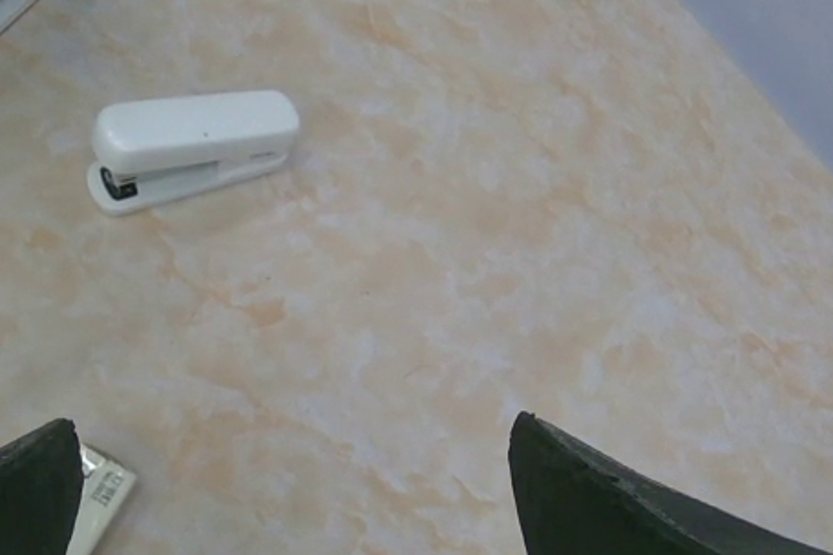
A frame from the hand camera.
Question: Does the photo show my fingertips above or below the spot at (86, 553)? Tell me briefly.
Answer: The fingertips appear above the spot at (86, 553) in the photo.

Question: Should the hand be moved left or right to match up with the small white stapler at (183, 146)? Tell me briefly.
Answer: Left for the small white stapler at (183, 146).

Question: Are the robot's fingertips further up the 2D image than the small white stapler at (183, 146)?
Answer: No.

